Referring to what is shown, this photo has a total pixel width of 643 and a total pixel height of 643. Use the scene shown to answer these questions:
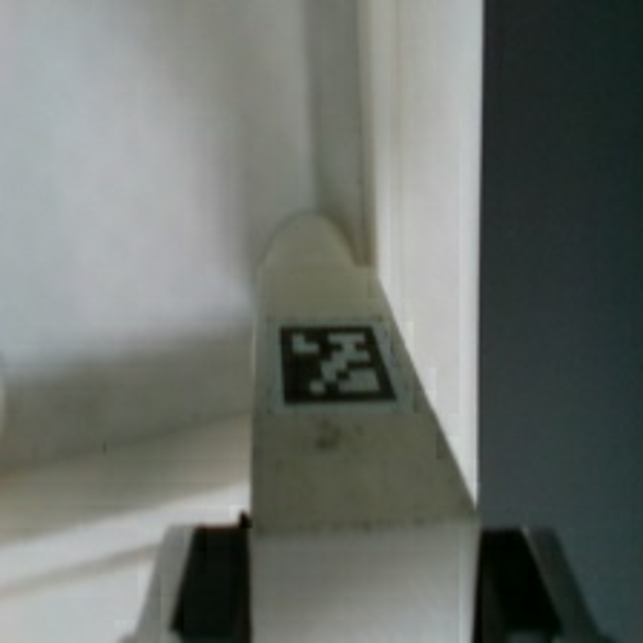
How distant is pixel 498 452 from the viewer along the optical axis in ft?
0.551

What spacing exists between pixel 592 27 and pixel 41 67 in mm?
164

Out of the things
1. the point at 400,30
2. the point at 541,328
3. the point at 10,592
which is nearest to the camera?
the point at 400,30

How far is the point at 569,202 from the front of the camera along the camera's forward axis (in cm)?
15.1

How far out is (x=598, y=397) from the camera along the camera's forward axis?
0.549 feet

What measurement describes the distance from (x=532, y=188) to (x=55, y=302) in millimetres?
154

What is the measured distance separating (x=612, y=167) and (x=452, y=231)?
71 millimetres

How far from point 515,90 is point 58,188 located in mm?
141

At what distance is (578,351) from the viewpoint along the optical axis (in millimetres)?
163

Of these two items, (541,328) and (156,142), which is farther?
(541,328)

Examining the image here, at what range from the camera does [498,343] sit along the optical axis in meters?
0.159

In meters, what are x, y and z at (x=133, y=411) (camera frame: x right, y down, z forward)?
(-0.064, 0.018, 0.152)

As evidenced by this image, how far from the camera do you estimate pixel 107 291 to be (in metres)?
0.143

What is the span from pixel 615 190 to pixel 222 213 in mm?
130

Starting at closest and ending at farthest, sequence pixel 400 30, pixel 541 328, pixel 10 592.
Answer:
pixel 400 30, pixel 10 592, pixel 541 328

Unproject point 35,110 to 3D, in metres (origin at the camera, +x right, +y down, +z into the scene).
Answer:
(-0.084, -0.034, 0.132)

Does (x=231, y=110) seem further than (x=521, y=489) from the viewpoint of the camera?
No

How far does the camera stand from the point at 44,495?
14.2cm

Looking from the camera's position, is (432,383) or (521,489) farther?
(521,489)

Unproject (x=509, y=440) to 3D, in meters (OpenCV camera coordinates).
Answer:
(0.068, 0.026, 0.168)

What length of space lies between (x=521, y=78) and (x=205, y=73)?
97 mm

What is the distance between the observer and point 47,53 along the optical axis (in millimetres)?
129

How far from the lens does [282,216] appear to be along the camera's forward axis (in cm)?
14.2
